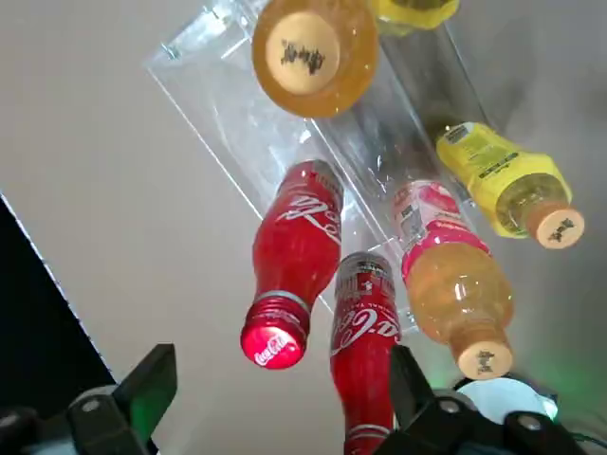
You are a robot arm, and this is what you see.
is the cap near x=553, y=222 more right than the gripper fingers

yes

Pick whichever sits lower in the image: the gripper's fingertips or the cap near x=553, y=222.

the gripper's fingertips

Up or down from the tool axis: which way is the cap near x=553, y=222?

up

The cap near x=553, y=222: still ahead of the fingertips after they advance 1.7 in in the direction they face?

yes

